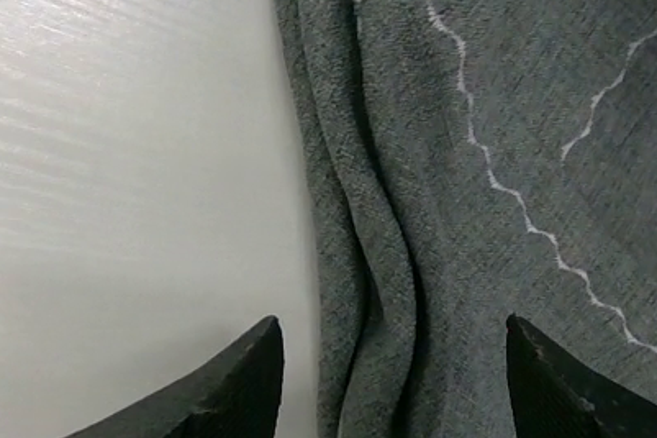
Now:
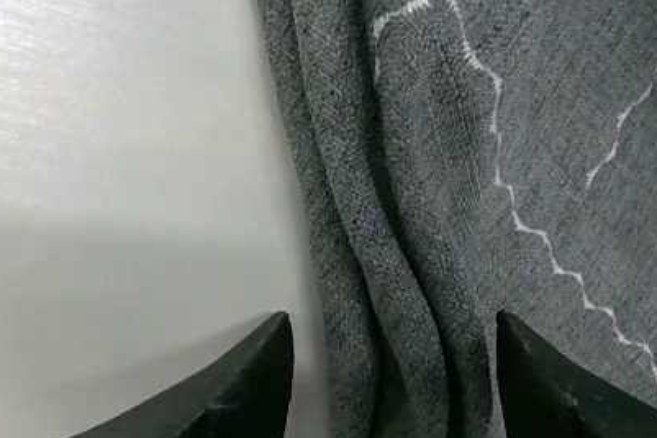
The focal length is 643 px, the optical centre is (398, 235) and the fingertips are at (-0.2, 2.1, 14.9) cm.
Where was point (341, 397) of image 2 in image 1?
[328, 312]
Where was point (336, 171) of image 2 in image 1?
[325, 109]
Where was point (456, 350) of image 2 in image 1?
[420, 265]
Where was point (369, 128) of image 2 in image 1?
[355, 79]
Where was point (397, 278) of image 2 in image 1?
[372, 200]
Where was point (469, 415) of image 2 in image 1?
[432, 325]
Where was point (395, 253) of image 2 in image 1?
[371, 180]
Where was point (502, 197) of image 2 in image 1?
[476, 155]
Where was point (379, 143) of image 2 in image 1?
[361, 89]
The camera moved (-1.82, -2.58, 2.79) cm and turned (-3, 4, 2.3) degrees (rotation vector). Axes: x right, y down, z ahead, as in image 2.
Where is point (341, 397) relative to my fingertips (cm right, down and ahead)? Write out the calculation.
In image 1: (328, 312)
Lens distortion: small
With the camera's turn undone = (328, 312) rotated by (3, -4, -2.3) degrees = (285, 282)
Shift in y = 282 - 397 = -115 px
Pixels from centre = 282 - 235 = 47 px
Depth = (focal length * move down - pixels from centre * move ahead) / shift = (643 * (-2.58) - 47 * 2.79) / (-115) = (-1658.94 - 131.13) / (-115) = -1790.07 / (-115) = 15.6 cm
Right of the camera = (x - centre x) * depth / focal length = (341 - 398) * 15.6 / 643 = -1.4 cm
Down from the camera = (y - centre y) * depth / focal length = (397 - 235) * 15.6 / 643 = 3.9 cm
From the fingertips = (right, down, depth) - fingertips = (-1.4, 3.9, 15.6) - (-0.2, 2.1, 14.9) = (-1.2, 1.8, 0.7) cm
Between the fingers? maybe
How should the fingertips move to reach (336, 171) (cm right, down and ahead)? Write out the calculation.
In image 1: (325, 109)
Lens distortion: small
With the camera's turn undone = (325, 109) rotated by (3, -4, -2.3) degrees = (272, 76)
Shift in y = 76 - 171 = -95 px
Pixels from centre = 76 - 235 = -159 px
Depth = (focal length * move down - pixels from centre * move ahead) / shift = (643 * (-2.58) - (-159) * 2.79) / (-95) = (-1658.94 - (-443.61)) / (-95) = -1215.33 / (-95) = 12.8 cm
Right of the camera = (x - centre x) * depth / focal length = (336 - 398) * 12.8 / 643 = -1.2 cm
Down from the camera = (y - centre y) * depth / focal length = (171 - 235) * 12.8 / 643 = -1.3 cm
From the fingertips = (right, down, depth) - fingertips = (-1.2, -1.3, 12.8) - (-0.2, 2.1, 14.9) = (-1.0, -3.4, -2.1) cm
Between the fingers? no
